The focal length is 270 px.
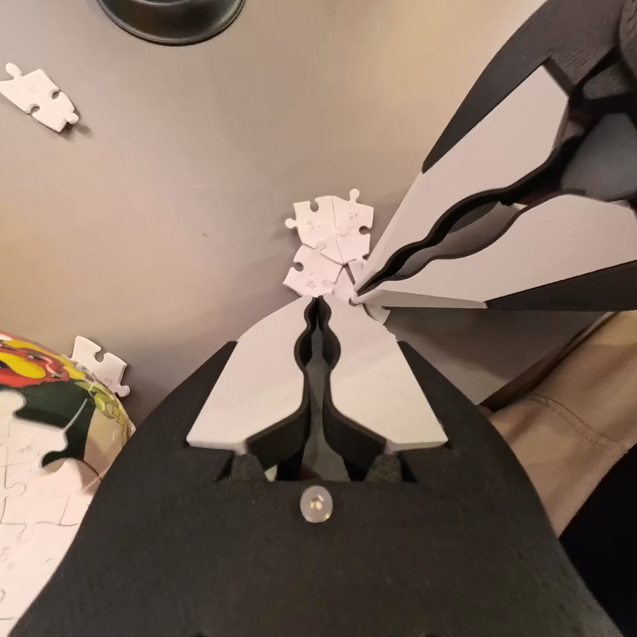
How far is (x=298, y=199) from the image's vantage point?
160 mm

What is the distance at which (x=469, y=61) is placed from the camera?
0.18 m

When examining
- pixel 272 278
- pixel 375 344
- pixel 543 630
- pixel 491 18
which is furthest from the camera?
pixel 491 18

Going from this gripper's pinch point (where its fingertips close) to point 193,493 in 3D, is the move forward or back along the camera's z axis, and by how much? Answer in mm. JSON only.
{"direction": "back", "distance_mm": 92}

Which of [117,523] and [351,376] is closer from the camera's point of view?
[117,523]

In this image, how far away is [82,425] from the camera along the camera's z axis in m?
0.08

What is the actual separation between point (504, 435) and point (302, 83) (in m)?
0.26

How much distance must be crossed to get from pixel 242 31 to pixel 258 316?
0.18m

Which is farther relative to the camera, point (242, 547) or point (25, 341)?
point (25, 341)

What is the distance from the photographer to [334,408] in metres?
0.07

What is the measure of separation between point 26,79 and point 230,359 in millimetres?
205

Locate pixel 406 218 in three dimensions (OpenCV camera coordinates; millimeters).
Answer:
(37, -42, 113)

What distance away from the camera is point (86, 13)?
0.16 meters

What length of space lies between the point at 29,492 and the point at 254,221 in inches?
5.44

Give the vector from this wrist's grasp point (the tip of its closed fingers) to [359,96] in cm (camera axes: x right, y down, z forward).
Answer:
(2.6, -12.9, 2.6)

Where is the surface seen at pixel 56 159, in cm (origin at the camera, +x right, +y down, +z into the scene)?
(-14.6, -8.8, 14.8)

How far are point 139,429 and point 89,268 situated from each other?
0.12 metres

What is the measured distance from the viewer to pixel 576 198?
7.8cm

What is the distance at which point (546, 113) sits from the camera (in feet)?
0.26

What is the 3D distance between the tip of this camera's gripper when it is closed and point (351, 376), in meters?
0.07

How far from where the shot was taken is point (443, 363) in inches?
6.26

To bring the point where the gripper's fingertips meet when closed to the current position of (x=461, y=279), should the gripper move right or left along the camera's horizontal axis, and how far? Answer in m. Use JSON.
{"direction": "right", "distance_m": 0.055}

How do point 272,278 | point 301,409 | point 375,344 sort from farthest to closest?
1. point 272,278
2. point 375,344
3. point 301,409

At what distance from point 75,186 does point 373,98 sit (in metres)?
0.18

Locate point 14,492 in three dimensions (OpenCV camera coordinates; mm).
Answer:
(-71, 40, 62)

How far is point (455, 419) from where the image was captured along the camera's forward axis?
0.07 m
